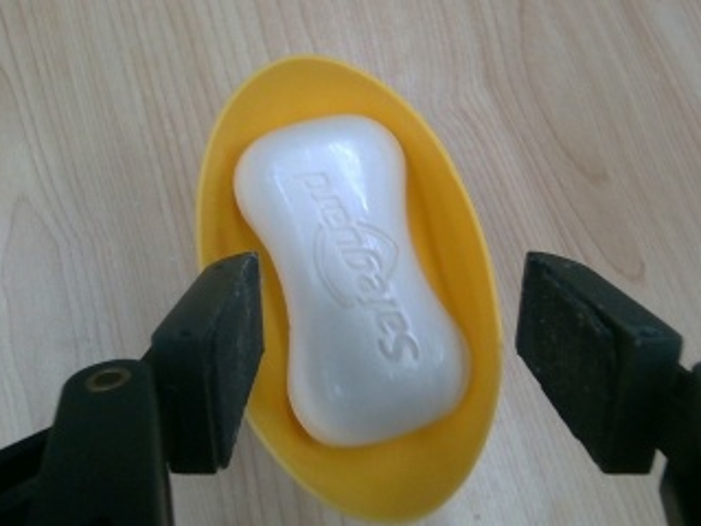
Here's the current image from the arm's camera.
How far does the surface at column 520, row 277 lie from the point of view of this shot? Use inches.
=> 7 in
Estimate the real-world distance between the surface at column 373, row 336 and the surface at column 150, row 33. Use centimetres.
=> 17 cm
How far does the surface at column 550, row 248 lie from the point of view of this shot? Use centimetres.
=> 19 cm
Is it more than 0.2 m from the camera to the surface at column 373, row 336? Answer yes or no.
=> no
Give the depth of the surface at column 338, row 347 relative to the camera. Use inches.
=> 5 in
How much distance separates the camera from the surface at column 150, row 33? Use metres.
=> 0.20 m
